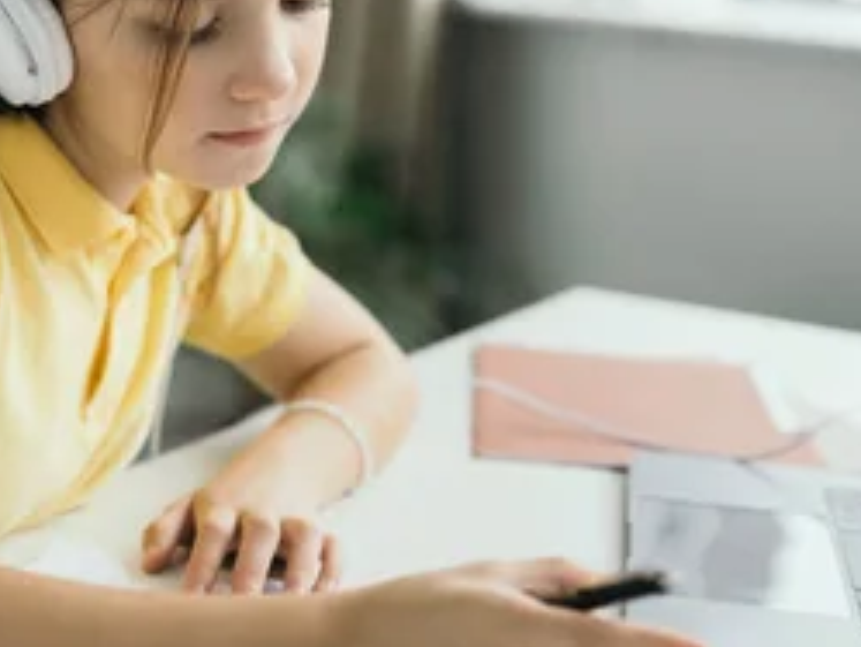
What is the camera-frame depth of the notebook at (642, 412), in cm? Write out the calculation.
Edges: (471, 407), (814, 436)
Real size across the view ~ 23.3 cm
Apparent size = sqrt((814 - 471)**2 + (436 - 407)**2) = 344 px
Focal length ~ 1810 px
Depth = focal length * real size / apparent size = 1810 * 23.3 / 344 = 122.6 cm
